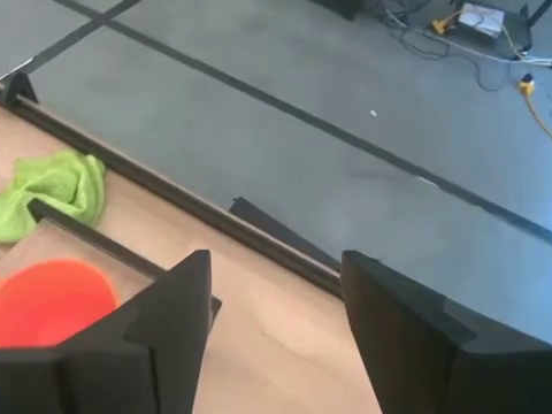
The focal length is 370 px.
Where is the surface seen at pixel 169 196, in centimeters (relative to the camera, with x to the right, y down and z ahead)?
(-16.2, -1.7, 56.0)

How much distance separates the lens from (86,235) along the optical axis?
32.6 cm

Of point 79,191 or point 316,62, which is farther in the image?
point 316,62

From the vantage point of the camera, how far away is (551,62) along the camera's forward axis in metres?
2.858

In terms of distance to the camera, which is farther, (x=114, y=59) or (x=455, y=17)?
(x=455, y=17)

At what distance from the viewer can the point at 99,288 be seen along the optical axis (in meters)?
0.250

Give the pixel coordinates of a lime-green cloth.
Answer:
(20, 196)

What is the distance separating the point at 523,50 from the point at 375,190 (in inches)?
76.28

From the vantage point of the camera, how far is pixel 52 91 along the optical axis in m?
1.785

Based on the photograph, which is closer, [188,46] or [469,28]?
[188,46]

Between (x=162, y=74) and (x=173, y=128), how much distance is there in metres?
0.408

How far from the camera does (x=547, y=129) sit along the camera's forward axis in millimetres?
2465

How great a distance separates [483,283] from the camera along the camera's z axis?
5.703ft

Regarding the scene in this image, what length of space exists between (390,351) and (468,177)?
2275 mm

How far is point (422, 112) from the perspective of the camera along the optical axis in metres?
2.363

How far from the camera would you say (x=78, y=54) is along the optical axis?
77.49 inches

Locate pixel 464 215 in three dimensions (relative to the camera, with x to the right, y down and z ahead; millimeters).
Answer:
(939, 44, 1951)

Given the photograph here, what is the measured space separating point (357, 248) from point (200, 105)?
1094 mm
